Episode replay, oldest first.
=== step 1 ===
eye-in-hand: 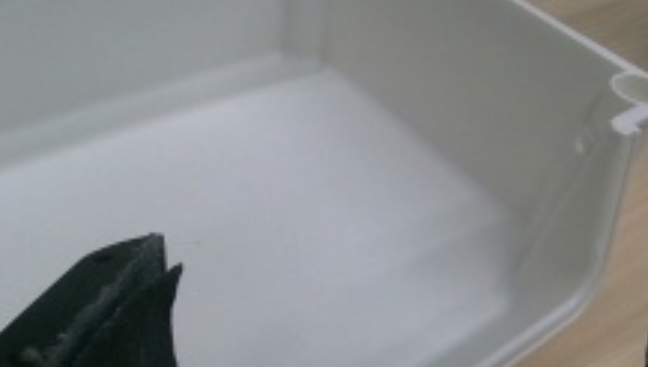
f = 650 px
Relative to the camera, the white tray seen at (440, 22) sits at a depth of 10.3 in.
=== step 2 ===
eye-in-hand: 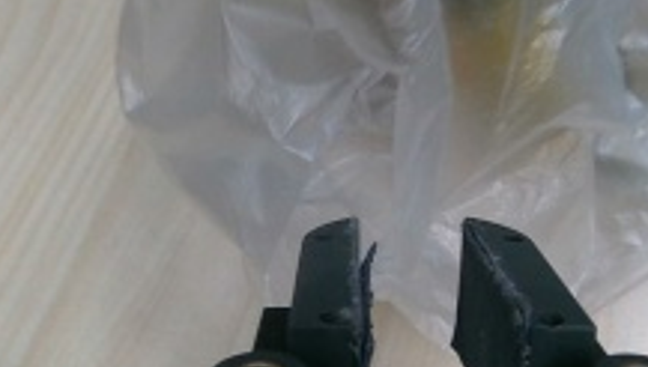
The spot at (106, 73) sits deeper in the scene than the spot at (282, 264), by 2.4 in.
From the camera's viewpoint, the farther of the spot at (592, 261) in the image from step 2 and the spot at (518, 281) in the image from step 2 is the spot at (592, 261) in the image from step 2.
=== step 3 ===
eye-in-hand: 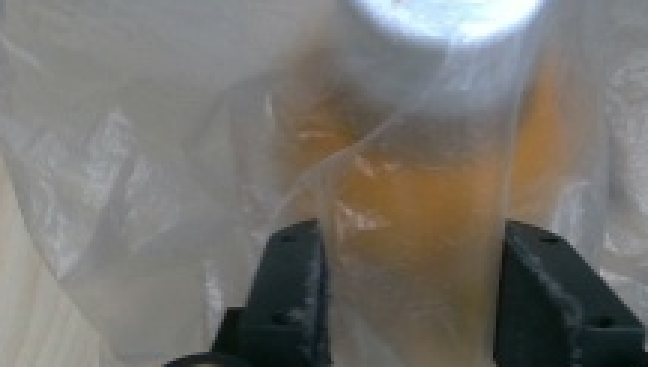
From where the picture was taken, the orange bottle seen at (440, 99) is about 3.3 in away.
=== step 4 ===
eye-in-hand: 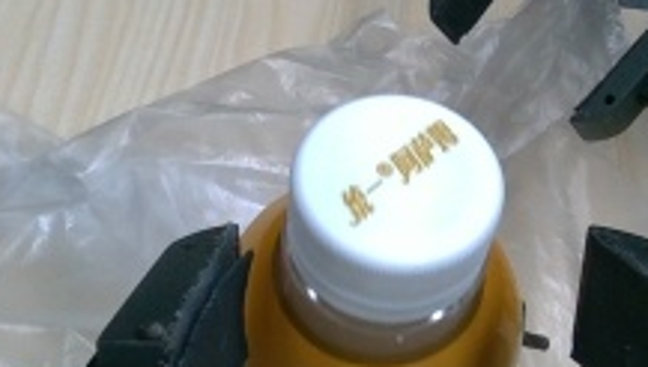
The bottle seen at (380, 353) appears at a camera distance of 3.4 in.
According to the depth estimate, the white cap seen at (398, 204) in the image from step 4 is 3.4 in from the camera.
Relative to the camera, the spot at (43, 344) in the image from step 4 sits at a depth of 6.7 in.
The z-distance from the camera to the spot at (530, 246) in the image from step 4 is 10.0 in.
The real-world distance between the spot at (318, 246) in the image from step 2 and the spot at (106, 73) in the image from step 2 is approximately 6.7 in.
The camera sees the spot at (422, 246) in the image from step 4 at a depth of 3.3 in.
